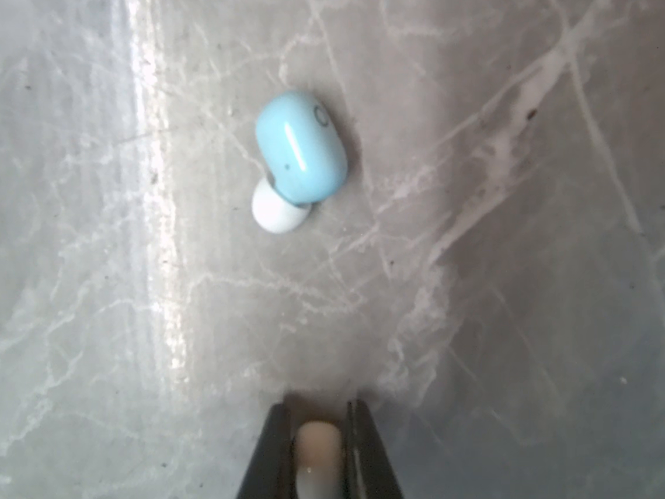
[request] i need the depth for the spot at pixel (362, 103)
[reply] roughly 8.3cm
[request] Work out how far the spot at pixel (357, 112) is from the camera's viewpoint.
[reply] roughly 8.4cm
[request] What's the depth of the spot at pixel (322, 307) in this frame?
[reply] roughly 9.7cm
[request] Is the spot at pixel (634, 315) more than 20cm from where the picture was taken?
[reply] no
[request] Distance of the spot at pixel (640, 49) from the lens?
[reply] roughly 8.2cm
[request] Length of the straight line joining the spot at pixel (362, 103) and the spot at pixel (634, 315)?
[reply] roughly 8.2cm
